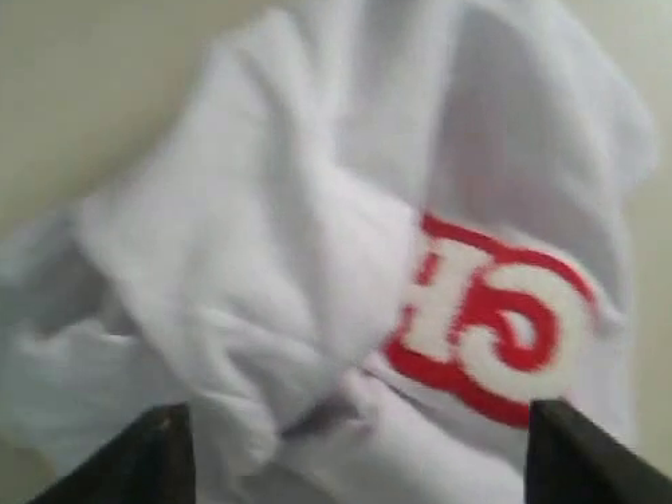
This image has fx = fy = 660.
Report the depth value at the white cloth located at (x=364, y=256). Give it in inches. Number only.
11
